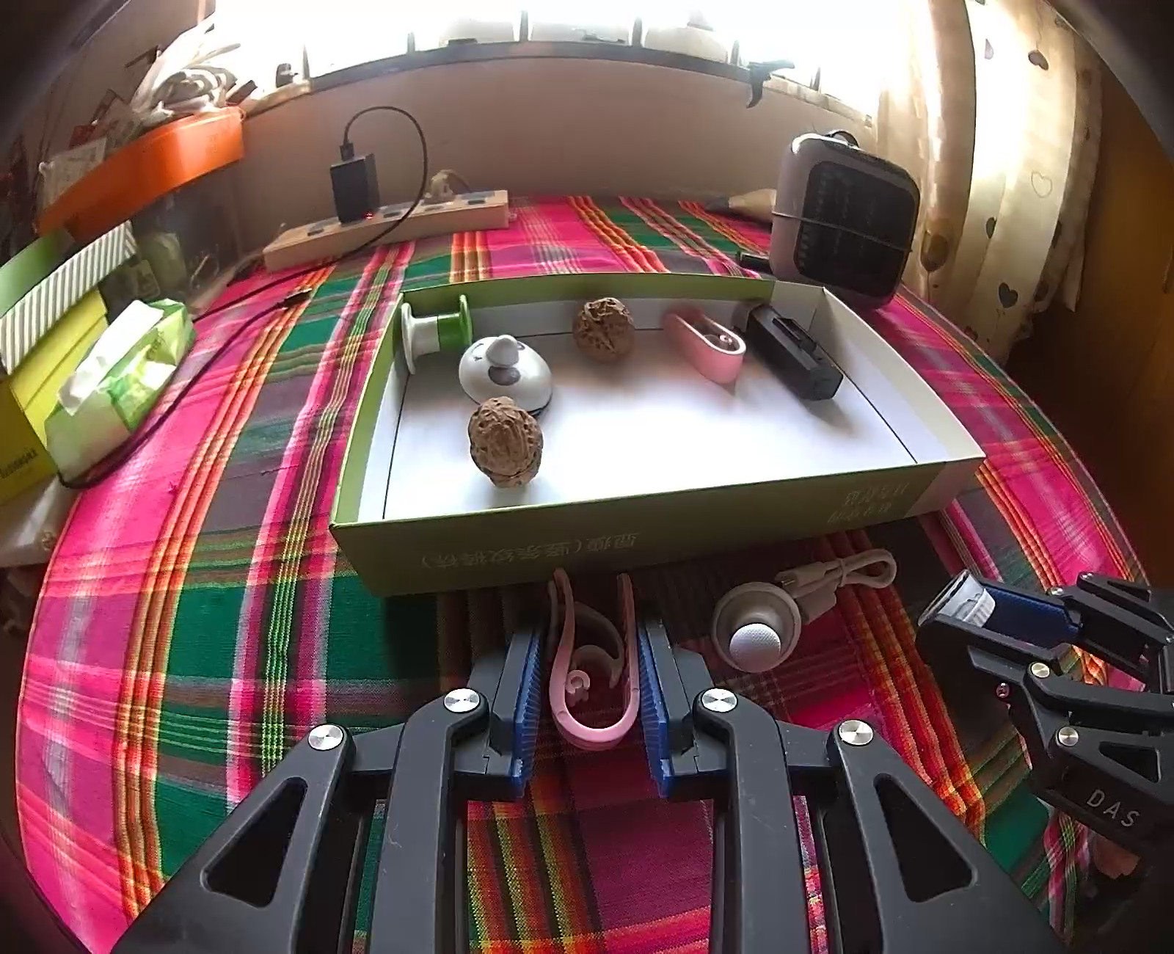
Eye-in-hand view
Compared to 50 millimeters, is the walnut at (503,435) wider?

Nope

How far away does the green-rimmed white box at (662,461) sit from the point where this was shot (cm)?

17.0 centimeters

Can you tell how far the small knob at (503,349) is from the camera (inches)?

6.7 inches

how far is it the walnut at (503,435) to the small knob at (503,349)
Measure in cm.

5.2 centimeters

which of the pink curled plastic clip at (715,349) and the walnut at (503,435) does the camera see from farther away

The pink curled plastic clip

